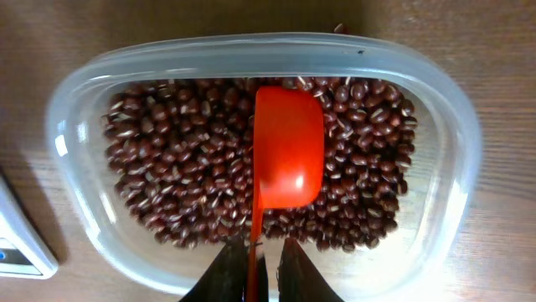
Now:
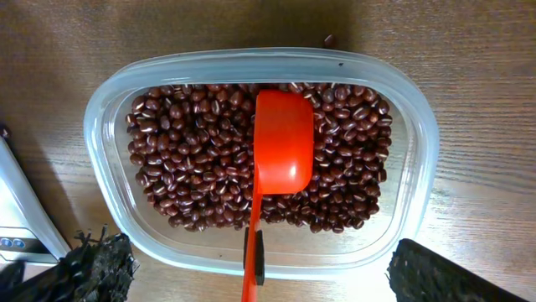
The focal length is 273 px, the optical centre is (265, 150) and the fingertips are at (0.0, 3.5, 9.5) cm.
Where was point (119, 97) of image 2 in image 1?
[91, 94]
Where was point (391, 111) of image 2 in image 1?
[416, 113]
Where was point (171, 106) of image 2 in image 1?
[154, 105]
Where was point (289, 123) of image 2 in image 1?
[295, 126]
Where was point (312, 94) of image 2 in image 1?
[323, 92]
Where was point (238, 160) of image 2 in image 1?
[232, 169]
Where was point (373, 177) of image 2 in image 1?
[392, 189]
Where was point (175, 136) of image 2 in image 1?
[159, 141]
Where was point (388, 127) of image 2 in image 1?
[411, 132]
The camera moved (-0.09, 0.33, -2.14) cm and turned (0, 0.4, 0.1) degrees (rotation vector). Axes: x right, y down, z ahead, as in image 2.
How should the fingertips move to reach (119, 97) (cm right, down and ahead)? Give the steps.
Match in image 1: (91, 94)
Lens distortion: small
Corrected for the turn = (91, 94) rotated by (0, -0.4, -0.1) degrees = (88, 94)
Disparity in x = 88 - 119 = -31 px
Pixels from centre = 88 - 265 = -177 px
Depth = (focal length * move right - pixels from centre * move ahead) / disparity = (273 * (-0.09) - (-177) * (-2.14)) / (-31) = (-24.57 - 378.78) / (-31) = -403.35 / (-31) = 13.0 cm
Right of the camera = (x - centre x) * depth / focal length = (119 - 265) * 13.0 / 273 = -7.0 cm
Down from the camera = (y - centre y) * depth / focal length = (97 - 150) * 13.0 / 273 = -2.5 cm
From the fingertips = (right, down, depth) - fingertips = (-7.0, -2.5, 13.0) - (0.0, 3.5, 9.5) = (-7.0, -6.0, 3.5) cm
Would closing now pinch that exact spot? no
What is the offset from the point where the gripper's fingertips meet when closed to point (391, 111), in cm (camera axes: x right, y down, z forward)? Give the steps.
Match in image 1: (416, 113)
Lens distortion: small
Corrected for the turn = (416, 113) rotated by (0, -0.4, -0.1) degrees = (413, 113)
Disparity in x = 413 - 391 = 22 px
Pixels from centre = 413 - 265 = 148 px
Depth = (focal length * move right - pixels from centre * move ahead) / disparity = (273 * (-0.09) - 148 * (-2.14)) / 22 = (-24.57 - (-316.72)) / 22 = 292.15 / 22 = 13.3 cm
Right of the camera = (x - centre x) * depth / focal length = (391 - 265) * 13.3 / 273 = 6.1 cm
Down from the camera = (y - centre y) * depth / focal length = (111 - 150) * 13.3 / 273 = -1.9 cm
From the fingertips = (right, down, depth) - fingertips = (6.1, -1.9, 13.3) - (0.0, 3.5, 9.5) = (6.1, -5.4, 3.8) cm
Would closing now pinch that exact spot? no
